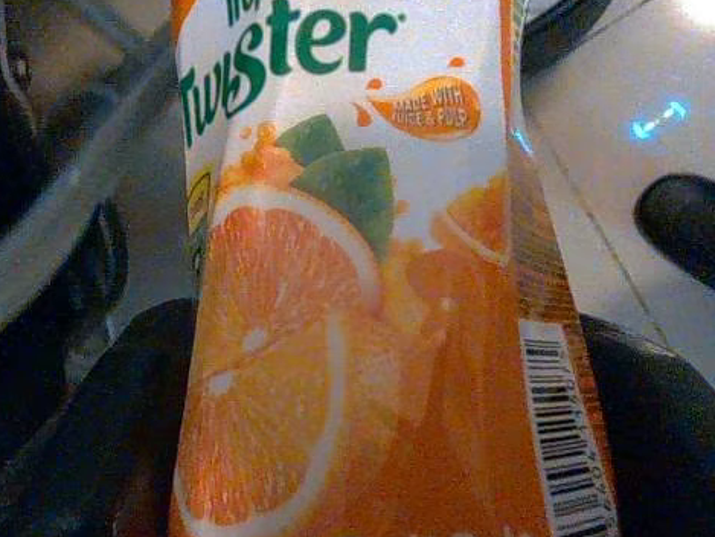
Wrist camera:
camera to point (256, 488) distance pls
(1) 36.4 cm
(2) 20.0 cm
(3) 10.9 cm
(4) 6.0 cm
4
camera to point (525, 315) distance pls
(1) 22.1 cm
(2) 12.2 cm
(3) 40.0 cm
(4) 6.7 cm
4
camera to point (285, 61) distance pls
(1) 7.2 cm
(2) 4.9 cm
1
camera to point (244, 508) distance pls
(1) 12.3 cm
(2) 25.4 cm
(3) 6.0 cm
3
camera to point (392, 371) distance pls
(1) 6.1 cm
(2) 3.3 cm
1
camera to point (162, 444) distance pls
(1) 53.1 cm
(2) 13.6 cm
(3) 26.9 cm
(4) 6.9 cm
4
